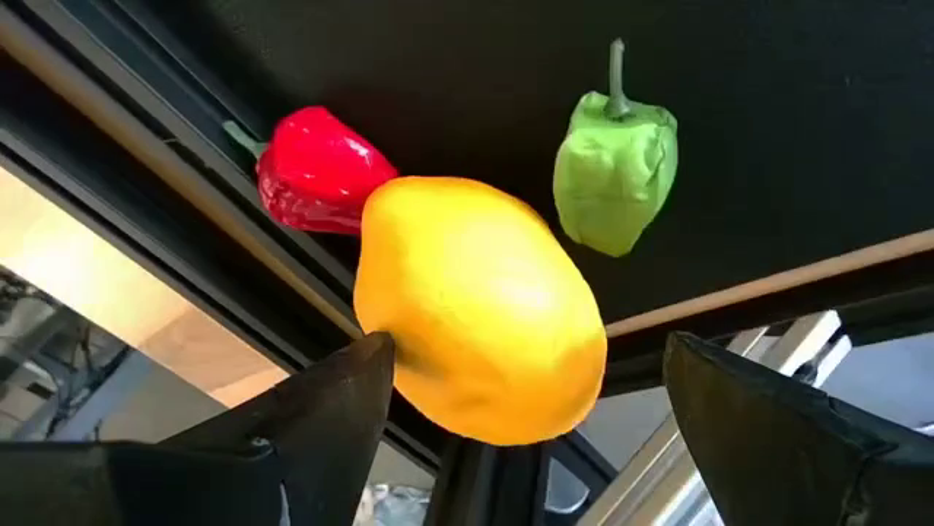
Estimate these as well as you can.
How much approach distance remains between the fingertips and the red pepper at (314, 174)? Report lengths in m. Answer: Approx. 0.030 metres.
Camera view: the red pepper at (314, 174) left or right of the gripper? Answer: Left.
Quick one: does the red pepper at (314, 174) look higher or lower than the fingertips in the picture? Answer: Higher.
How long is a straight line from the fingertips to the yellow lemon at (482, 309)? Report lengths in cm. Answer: Approx. 1.4 centimetres.
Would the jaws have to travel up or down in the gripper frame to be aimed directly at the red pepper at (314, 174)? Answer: Up.
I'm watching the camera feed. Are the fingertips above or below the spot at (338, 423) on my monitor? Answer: Above.
